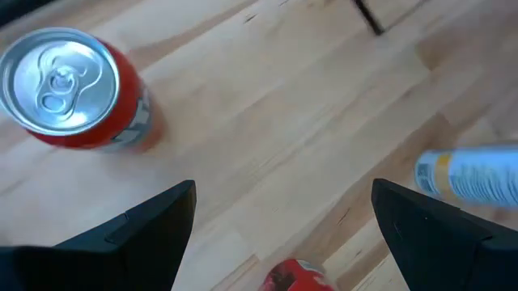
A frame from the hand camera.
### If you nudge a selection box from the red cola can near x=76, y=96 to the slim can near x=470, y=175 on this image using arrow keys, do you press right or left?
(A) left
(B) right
(B) right

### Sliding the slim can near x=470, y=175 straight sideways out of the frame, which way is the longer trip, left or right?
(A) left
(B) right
(A) left

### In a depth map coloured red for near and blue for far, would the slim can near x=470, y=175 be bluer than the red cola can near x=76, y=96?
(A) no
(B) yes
(B) yes

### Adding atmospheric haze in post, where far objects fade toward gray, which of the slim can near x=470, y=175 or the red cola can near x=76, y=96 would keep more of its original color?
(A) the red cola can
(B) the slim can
(A) the red cola can

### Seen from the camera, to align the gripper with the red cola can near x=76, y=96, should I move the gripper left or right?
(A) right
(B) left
(B) left

